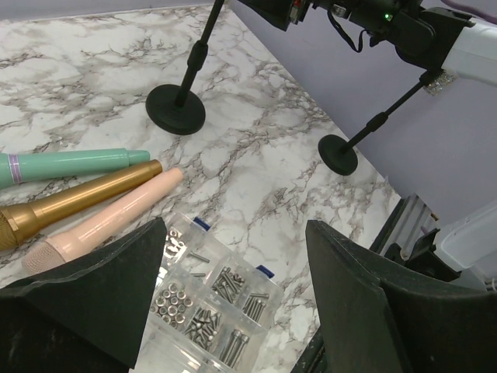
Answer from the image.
To come at the pink microphone located at (74, 242) from its side facing the gripper, should you approach it from its left or right, in the camera's view? Format: JSON
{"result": "right"}
Zoomed in at the top of this image and scrolling down, which of the green microphone located at (19, 169) or the pink microphone located at (74, 242) comes into view first? Format: JSON
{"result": "the green microphone"}
Which is nearer to bumping into the top border of the picture: the pink microphone located at (74, 242) or the green microphone located at (19, 169)? Format: JSON
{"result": "the green microphone"}
